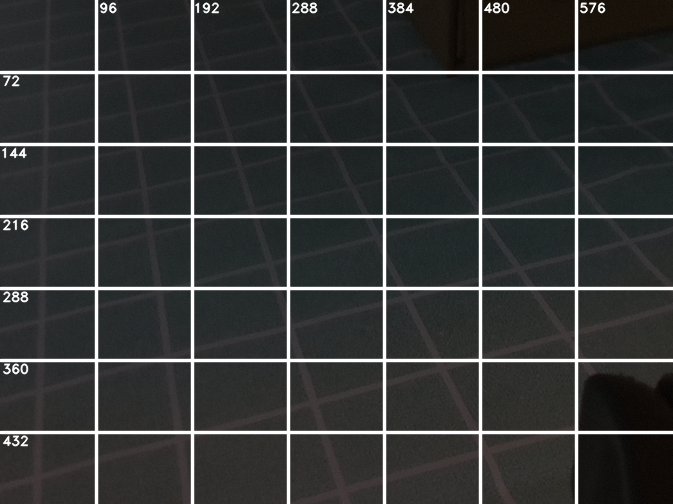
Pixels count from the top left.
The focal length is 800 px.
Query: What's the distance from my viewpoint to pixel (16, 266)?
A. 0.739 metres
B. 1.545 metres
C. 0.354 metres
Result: C. 0.354 metres
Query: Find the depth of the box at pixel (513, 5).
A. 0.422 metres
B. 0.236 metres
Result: A. 0.422 metres
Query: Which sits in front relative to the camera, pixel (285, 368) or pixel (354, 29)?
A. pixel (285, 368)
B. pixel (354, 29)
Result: A. pixel (285, 368)
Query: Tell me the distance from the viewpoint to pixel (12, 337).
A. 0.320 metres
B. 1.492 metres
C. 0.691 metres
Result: A. 0.320 metres
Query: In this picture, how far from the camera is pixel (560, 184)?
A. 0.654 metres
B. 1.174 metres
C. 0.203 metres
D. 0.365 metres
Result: D. 0.365 metres
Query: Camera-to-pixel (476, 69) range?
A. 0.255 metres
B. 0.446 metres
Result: B. 0.446 metres
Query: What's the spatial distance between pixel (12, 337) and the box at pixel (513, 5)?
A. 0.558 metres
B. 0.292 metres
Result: B. 0.292 metres
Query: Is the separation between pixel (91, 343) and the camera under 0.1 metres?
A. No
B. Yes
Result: A. No
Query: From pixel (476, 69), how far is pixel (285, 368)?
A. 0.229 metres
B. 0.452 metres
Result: A. 0.229 metres
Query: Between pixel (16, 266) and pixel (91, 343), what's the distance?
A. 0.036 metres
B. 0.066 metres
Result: B. 0.066 metres
